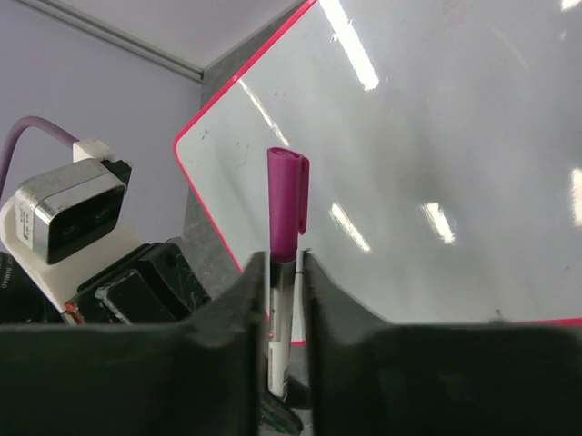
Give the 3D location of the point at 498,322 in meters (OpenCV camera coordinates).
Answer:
(0.165, 0.082, 0.278)

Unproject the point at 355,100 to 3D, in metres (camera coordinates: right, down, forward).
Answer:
(0.051, -0.092, 0.277)

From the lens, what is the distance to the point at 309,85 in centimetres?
29.5

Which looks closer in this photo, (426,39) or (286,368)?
(286,368)

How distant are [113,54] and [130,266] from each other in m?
0.773

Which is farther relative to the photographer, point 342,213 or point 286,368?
point 342,213

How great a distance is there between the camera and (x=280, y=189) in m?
0.124

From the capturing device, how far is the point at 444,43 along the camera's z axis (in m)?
0.226

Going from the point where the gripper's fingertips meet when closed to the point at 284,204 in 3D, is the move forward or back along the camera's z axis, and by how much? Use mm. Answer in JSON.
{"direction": "back", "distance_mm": 23}

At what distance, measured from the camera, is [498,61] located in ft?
0.700

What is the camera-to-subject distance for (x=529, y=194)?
0.761 ft

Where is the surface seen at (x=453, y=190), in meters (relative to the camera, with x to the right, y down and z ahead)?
(0.121, -0.021, 0.260)

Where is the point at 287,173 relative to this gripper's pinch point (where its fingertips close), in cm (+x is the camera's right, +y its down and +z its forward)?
(0.2, -3.3, -2.9)

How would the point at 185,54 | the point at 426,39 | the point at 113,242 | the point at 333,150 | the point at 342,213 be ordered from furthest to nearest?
the point at 185,54
the point at 342,213
the point at 333,150
the point at 426,39
the point at 113,242

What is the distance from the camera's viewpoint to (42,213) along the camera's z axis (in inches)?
5.93

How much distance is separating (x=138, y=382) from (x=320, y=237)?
1.069ft

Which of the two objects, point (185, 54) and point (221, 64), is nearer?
point (221, 64)

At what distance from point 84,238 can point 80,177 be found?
0.033 metres

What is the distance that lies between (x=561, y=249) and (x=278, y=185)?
21.7 centimetres

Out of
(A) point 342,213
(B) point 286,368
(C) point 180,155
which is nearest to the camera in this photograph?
(B) point 286,368

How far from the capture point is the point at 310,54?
28.4cm

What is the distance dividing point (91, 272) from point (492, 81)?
261mm

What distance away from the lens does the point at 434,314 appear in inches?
12.24

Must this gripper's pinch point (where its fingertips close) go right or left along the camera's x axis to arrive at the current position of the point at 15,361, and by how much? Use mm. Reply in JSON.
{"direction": "left", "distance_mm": 24}

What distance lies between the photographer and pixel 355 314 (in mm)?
85

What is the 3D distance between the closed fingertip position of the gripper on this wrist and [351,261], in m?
0.205

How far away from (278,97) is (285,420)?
0.253m
